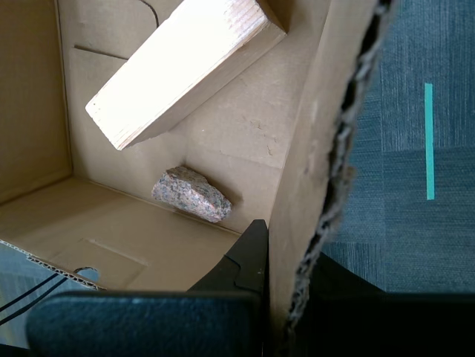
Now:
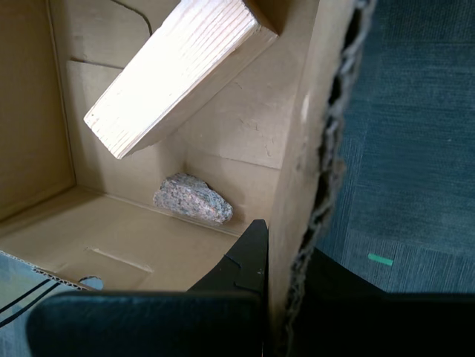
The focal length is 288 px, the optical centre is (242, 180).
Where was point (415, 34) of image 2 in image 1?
out of view
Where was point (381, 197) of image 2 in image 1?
out of view
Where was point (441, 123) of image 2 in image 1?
out of view
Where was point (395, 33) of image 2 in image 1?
out of view
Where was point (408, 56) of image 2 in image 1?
out of view
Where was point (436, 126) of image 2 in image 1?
out of view
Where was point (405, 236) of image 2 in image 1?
out of view
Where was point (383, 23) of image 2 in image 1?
out of view
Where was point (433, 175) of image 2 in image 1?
out of view
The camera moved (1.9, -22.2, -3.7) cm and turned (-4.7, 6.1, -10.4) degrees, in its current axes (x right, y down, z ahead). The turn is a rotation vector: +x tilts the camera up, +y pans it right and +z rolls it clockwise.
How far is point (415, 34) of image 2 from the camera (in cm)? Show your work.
Same point in image 1: out of view, so can't triangulate
Depth ≈ 20.2 cm
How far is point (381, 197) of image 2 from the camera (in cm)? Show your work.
Same point in image 1: out of view, so can't triangulate
Depth ≈ 23.2 cm
